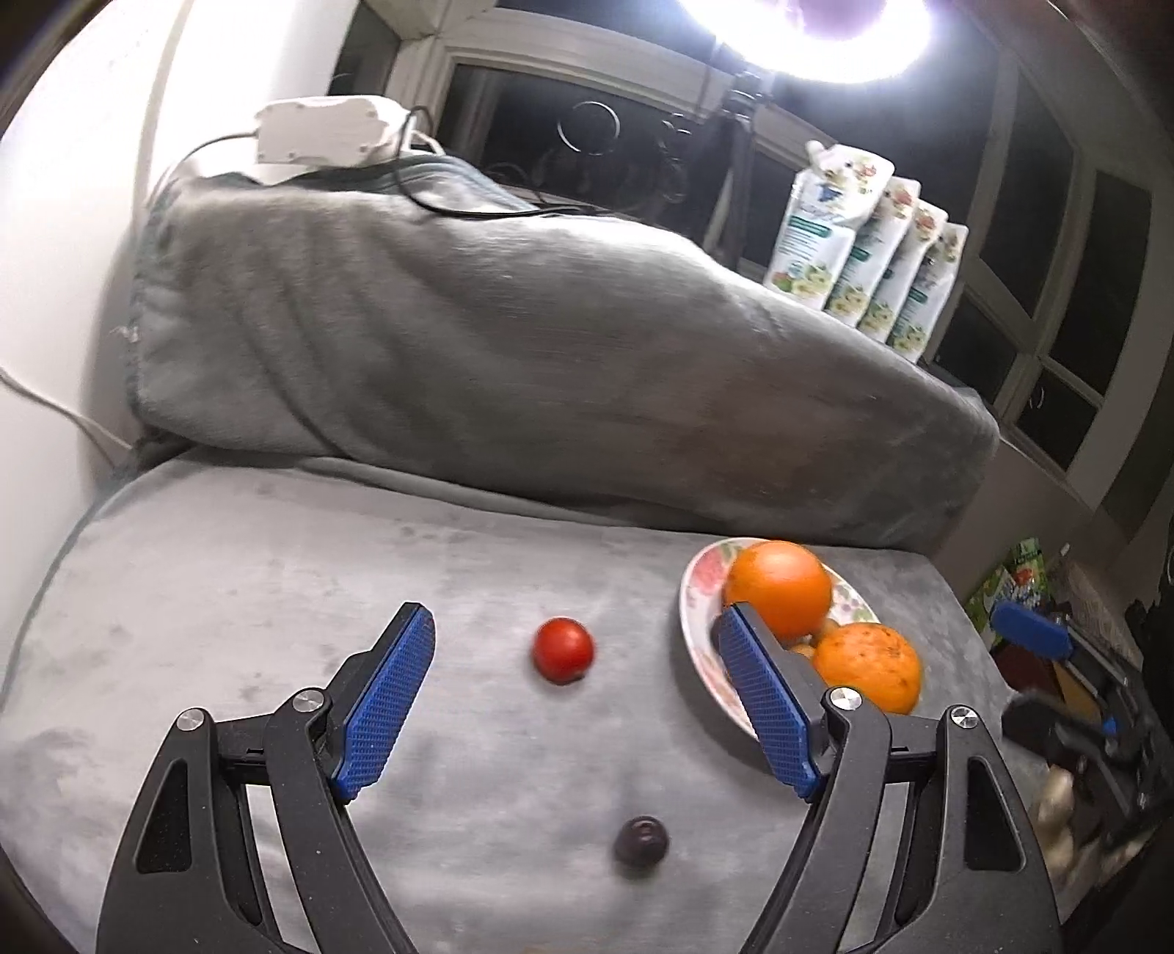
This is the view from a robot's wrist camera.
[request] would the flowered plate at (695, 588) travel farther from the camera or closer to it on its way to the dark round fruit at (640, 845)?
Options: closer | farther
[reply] closer
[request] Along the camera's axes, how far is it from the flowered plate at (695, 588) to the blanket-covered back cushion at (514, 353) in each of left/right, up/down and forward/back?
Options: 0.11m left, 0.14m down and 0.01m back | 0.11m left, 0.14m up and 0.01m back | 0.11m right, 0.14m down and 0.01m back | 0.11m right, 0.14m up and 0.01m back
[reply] 0.11m left, 0.14m up and 0.01m back
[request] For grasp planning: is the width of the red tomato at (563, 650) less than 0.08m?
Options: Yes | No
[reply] Yes
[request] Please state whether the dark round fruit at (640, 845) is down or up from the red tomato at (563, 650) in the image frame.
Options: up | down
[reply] down
